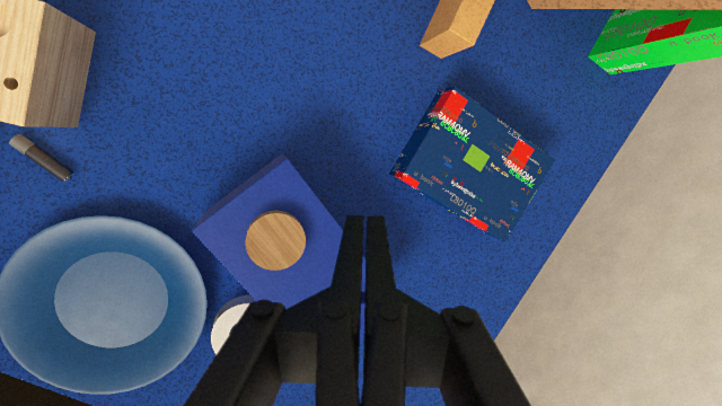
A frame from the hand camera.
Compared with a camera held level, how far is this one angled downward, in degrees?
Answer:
73
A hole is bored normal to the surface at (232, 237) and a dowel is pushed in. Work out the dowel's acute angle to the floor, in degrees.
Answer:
90
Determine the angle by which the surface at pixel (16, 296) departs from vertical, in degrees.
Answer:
65
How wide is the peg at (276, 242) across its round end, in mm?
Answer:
42
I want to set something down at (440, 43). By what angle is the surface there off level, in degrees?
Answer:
90
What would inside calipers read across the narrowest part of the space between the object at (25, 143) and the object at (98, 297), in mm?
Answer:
30
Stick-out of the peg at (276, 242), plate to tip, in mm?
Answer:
10
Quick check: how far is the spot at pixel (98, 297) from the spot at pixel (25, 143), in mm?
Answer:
131
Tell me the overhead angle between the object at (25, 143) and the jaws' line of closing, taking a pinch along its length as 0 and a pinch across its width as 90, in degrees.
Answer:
42
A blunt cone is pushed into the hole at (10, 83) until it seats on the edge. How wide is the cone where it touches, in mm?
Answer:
7
